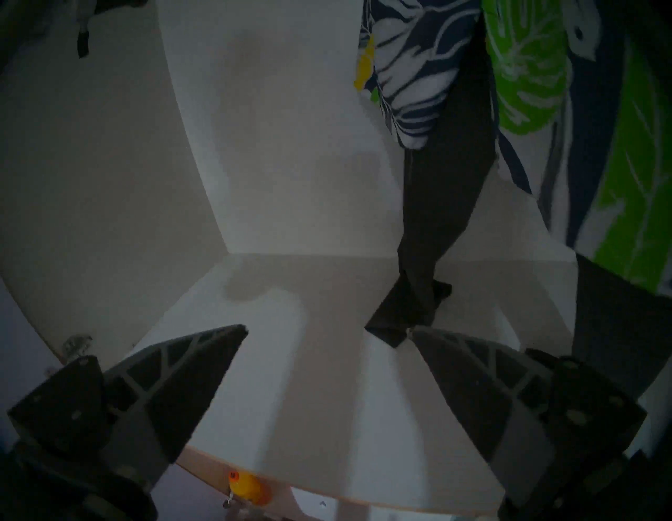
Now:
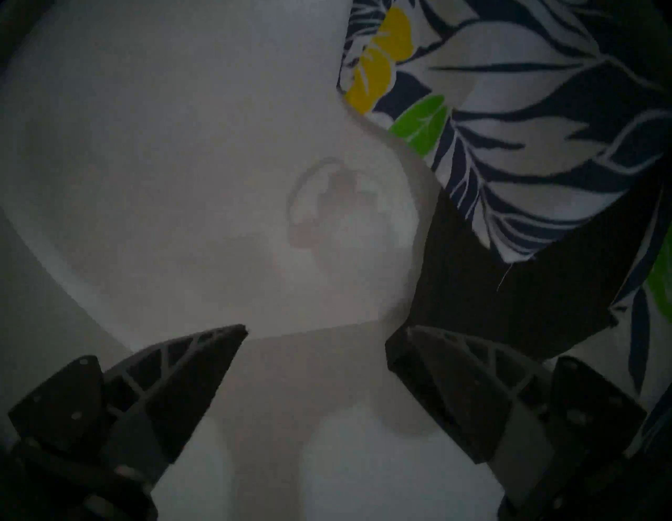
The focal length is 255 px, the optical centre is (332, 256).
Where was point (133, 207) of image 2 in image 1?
[302, 110]
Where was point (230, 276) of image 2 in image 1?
[345, 181]
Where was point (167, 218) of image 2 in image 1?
[322, 123]
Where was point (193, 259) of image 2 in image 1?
[325, 160]
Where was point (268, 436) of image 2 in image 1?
[341, 305]
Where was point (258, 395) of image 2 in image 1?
[336, 282]
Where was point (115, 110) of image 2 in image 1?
[319, 42]
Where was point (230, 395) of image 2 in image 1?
[312, 279]
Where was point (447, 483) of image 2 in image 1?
hidden
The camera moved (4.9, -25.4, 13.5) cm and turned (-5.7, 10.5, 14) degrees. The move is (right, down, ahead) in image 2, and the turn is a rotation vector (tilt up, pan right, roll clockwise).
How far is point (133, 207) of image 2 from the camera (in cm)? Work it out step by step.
In image 1: (302, 110)
Lens distortion: too large to triangulate
Depth: about 32.8 cm
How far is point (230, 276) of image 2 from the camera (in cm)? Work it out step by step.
In image 1: (345, 181)
Lens distortion: small
Without the rotation = (345, 181) rotated by (5.7, -10.5, -14) degrees = (275, 156)
Parallax in y = 156 - 276 = -120 px
Pixels from centre = 156 - 256 = -100 px
Depth = (focal length * move down - pixels from centre * move ahead) / parallax = (255 * (-25.4) - (-100) * 13.5) / (-120) = (-6477 - (-1350)) / (-120) = -5127 / (-120) = 42.7 cm
